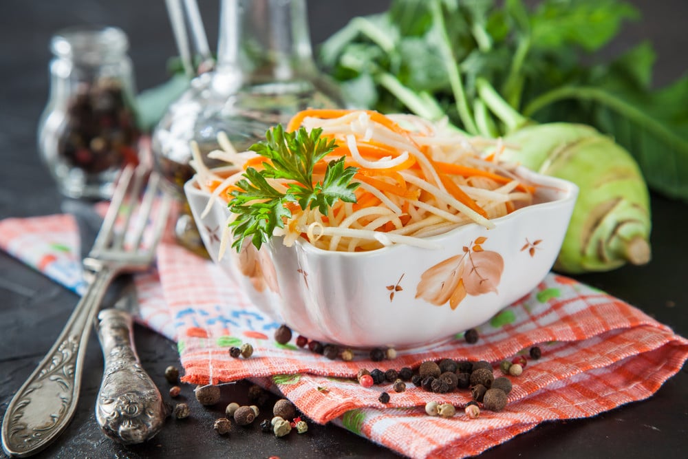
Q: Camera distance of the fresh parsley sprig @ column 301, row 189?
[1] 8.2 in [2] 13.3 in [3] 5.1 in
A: 2
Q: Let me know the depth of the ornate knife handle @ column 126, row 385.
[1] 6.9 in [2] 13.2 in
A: 2
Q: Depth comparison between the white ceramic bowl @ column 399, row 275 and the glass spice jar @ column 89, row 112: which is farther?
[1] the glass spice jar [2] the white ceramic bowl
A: 1
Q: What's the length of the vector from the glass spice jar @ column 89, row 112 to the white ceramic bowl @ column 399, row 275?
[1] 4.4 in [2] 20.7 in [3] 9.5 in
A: 3
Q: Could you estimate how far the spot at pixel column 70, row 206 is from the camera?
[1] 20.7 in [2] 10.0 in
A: 1
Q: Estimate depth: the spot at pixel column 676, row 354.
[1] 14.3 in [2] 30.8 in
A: 1
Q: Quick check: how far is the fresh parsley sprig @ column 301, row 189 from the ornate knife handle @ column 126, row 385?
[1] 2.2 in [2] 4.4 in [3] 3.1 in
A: 3
